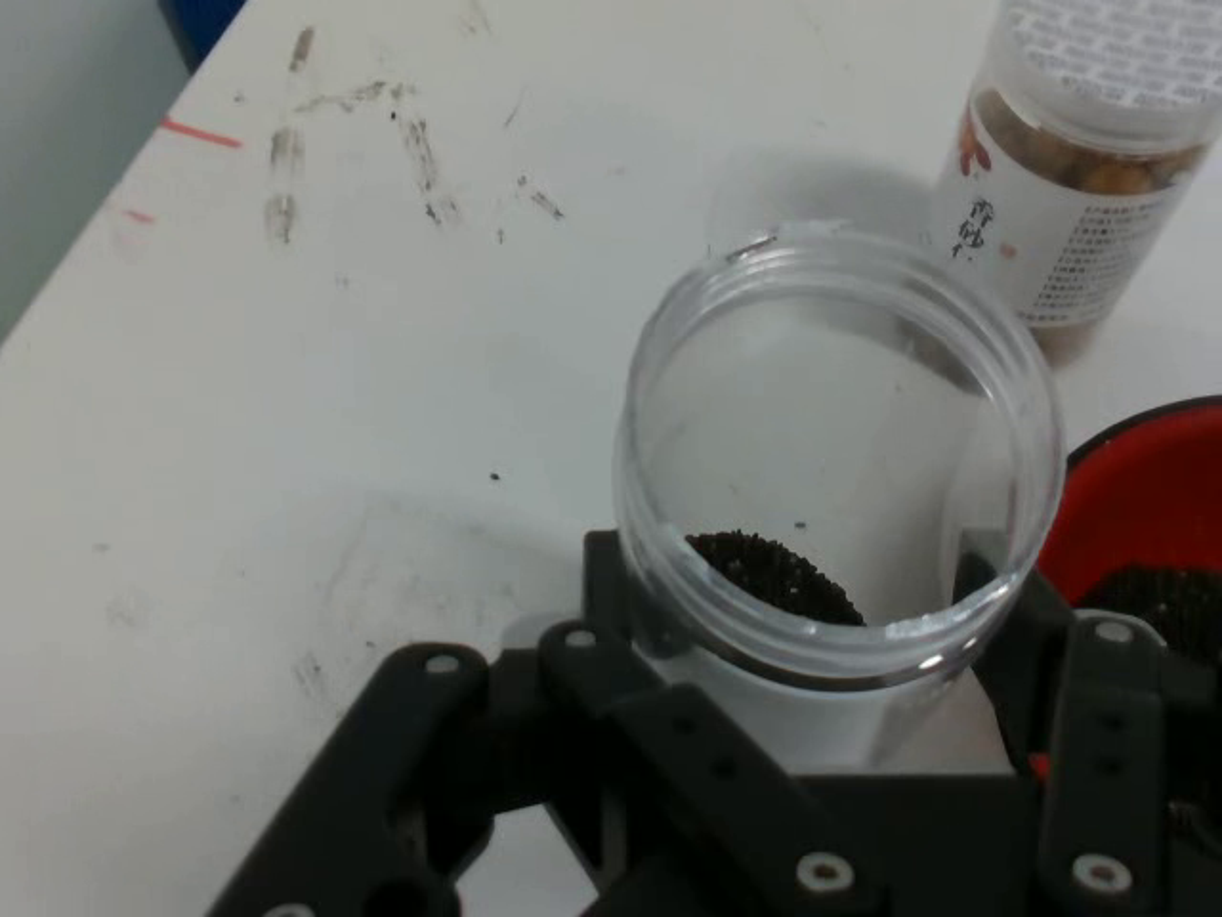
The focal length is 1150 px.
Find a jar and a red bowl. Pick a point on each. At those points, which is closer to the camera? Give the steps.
Jar: pixel (1093, 119), depth ≈ 26.8 cm
Red bowl: pixel (1142, 486), depth ≈ 30.2 cm
Comparison: 26.8 < 30.2
Answer: jar
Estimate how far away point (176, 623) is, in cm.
33.4
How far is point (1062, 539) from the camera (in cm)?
28.9
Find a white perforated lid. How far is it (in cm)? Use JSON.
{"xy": [1121, 75], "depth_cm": 27.0}
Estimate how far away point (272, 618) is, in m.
0.334
